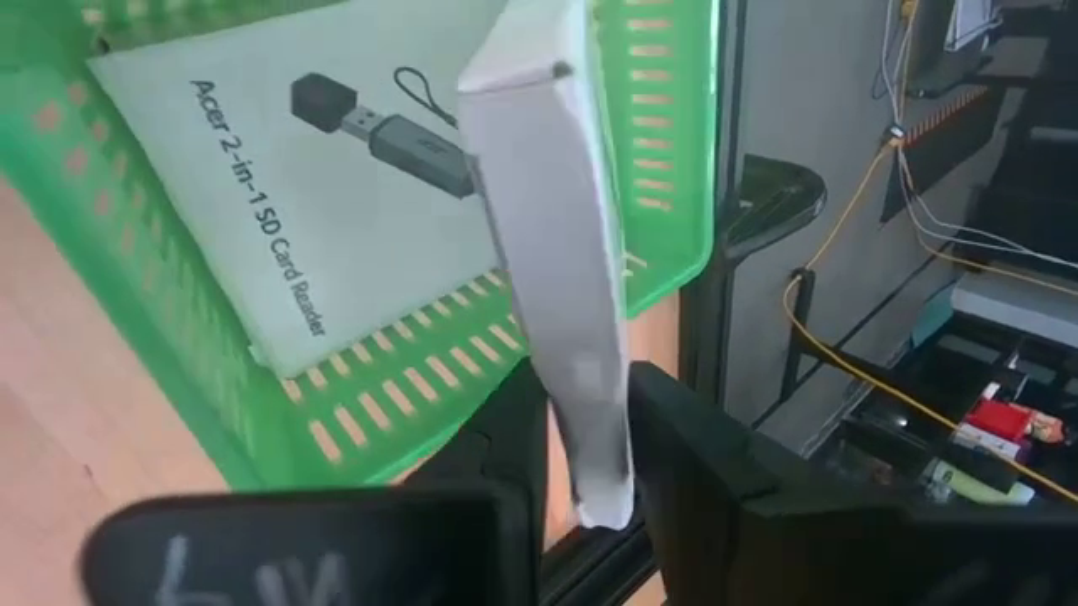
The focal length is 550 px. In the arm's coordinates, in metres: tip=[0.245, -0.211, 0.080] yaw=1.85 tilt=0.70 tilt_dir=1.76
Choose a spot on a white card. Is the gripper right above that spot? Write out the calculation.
White card: at (565, 288)
Going straight down, the gripper lands at: (408, 281)
Gap right in the picture: about -0.023 m (measured parallel to the ground, though from here the point appears right of the landing spot)
Gap up in the picture: about 0.034 m
Picture right, in the arm's axes = (cos(yaw), sin(yaw)) = (cos(1.85), sin(1.85)) = (-0.276, 0.961)
Picture up, in the arm's axes = (-sin(yaw), cos(yaw)) = (-0.961, -0.276)
Move = gap right * picture right + gap up * picture up = -0.023 * (-0.276, 0.961) + 0.034 * (-0.961, -0.276) = (-0.026, -0.031) m
New position = tip + move = (0.245, -0.211) + (-0.026, -0.031) = (0.219, -0.242) m
Distance to move = sqrt((-0.026)^2 + (-0.031)^2) = 0.040 m
Lined up (within 0.02 m)? 0.040 >= 0.02, so no
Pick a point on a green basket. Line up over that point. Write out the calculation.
Green basket: at (664, 186)
Going straight down, the gripper lands at: (408, 281)
Gap right in the picture: about 0.078 m
Gap up in the picture: about 0.023 m
Picture right, in the arm's axes = (cos(yaw), sin(yaw)) = (cos(1.85), sin(1.85)) = (-0.276, 0.961)
Picture up, in the arm's axes = (-sin(yaw), cos(yaw)) = (-0.961, -0.276)
Move = gap right * picture right + gap up * picture up = 0.078 * (-0.276, 0.961) + 0.023 * (-0.961, -0.276) = (-0.044, 0.069) m
New position = tip + move = (0.245, -0.211) + (-0.044, 0.069) = (0.201, -0.142) m
Distance to move = sqrt((-0.044)^2 + 0.069^2) = 0.082 m
Lined up before moving (within 0.02 m)? 0.082 >= 0.02, so no
